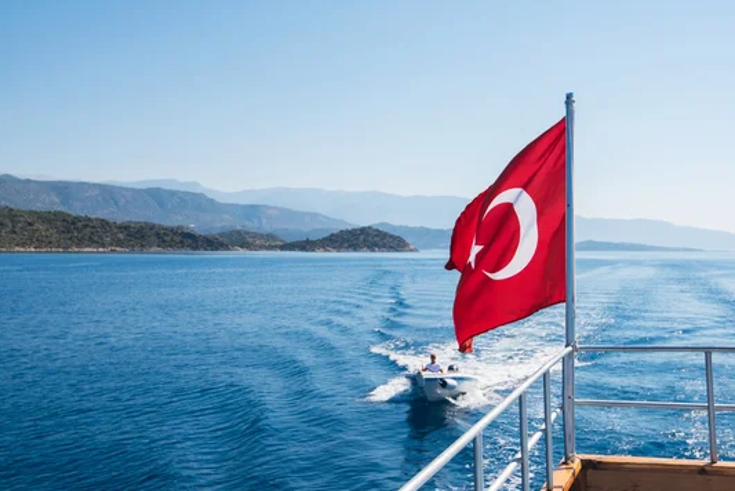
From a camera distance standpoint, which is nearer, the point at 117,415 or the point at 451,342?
the point at 117,415

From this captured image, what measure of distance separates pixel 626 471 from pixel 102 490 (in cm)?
1114

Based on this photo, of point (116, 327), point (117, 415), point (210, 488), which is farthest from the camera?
point (116, 327)

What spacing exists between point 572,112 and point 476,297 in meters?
1.93

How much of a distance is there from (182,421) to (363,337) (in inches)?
689

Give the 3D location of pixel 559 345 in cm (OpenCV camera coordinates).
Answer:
(950, 496, 3122)

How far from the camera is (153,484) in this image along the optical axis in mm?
13703

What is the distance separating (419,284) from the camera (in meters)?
73.2

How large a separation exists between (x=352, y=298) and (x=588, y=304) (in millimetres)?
20937

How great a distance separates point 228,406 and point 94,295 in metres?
46.8

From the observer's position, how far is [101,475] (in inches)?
561

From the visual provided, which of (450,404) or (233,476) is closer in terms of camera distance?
(233,476)

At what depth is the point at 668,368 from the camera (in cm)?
2347

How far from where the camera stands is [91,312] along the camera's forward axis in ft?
156

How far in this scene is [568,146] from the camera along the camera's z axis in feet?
19.1

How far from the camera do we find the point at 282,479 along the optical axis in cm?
1406

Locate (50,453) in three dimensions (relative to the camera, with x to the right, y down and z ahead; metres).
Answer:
(-7.86, 5.15, 15.67)

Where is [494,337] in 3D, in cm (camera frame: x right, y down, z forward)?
(670, 485, 3329)

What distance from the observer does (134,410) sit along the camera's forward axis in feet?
64.5

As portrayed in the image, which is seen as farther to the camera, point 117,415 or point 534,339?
point 534,339

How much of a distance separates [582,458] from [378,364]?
69.3 ft

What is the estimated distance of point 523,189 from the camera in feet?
19.8

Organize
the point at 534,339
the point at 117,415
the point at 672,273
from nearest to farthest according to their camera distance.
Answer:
the point at 117,415
the point at 534,339
the point at 672,273
